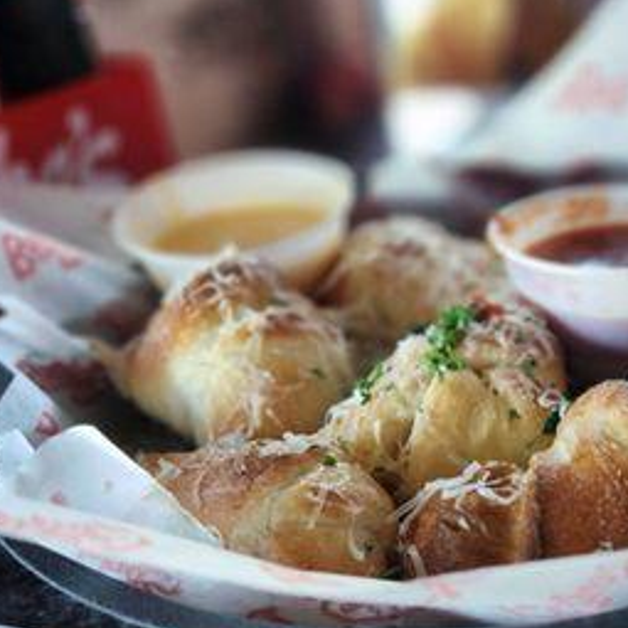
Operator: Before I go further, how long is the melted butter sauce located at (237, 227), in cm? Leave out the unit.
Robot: 6
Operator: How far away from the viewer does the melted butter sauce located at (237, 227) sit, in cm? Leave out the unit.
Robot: 53
